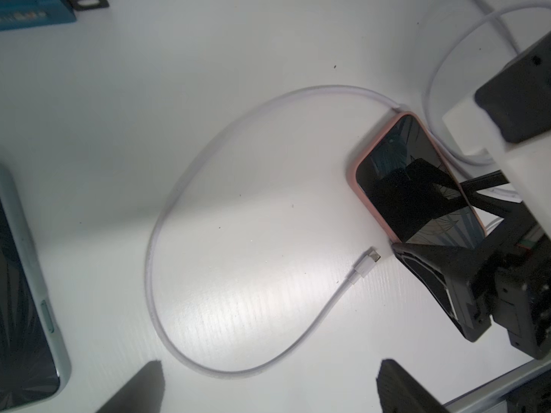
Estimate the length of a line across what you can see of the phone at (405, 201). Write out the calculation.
Physical span ~ 7.7 cm
Opposite edges: (377, 220), (450, 171)
Span in the image = sqrt((450 - 377)**2 + (220 - 171)**2) = 88 px
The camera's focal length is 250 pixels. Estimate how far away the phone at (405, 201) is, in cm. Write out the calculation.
Depth = focal length * physical span / span in the image = 250 * 7.7 / 88 = 21.9 cm
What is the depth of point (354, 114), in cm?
20.2
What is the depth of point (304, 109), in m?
0.19
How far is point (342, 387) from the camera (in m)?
0.23
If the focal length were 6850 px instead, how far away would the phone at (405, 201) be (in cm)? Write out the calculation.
Depth = focal length * physical span / span in the image = 6850 * 7.7 / 88 = 599.4 cm
